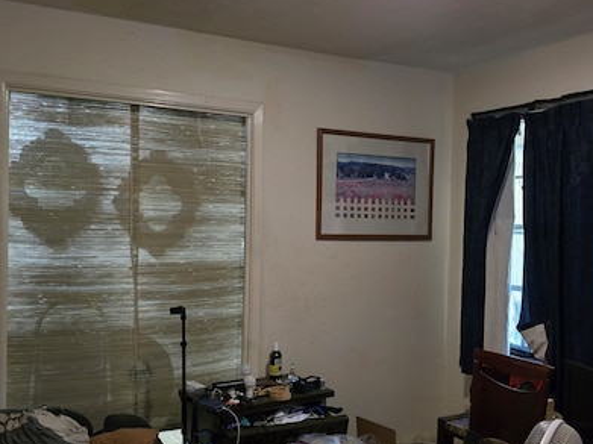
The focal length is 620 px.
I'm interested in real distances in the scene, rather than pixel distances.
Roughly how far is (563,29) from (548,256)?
1196mm

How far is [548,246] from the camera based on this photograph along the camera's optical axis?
3.28 m

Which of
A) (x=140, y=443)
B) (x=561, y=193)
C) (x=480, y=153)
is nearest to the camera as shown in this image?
(x=140, y=443)

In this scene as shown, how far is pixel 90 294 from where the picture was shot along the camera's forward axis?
125 inches

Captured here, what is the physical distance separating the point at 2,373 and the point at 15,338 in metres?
0.17

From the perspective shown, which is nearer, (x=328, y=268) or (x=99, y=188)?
(x=99, y=188)

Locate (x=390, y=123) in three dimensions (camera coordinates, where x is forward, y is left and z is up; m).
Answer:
(3.98, -0.61, 0.63)

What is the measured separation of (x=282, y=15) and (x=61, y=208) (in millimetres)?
1444

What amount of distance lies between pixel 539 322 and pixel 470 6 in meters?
1.69

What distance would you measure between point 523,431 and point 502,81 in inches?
84.5

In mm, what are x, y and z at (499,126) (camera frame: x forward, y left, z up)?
(3691, -1234, 578)

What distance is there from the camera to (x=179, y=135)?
341 cm

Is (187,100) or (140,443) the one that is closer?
(140,443)

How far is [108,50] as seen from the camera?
3.22 m

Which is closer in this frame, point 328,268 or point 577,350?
point 577,350

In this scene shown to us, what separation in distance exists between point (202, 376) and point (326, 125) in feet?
5.41

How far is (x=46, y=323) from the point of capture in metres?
3.09

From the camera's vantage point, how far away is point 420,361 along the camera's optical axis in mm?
4069

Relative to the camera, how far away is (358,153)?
152 inches

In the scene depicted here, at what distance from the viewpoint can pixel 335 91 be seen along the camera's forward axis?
3.81 m

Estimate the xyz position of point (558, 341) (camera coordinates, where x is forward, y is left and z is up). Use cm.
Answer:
(316, -139, -64)

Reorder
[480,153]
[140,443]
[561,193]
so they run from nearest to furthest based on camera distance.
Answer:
[140,443]
[561,193]
[480,153]

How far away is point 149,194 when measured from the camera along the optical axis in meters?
3.31
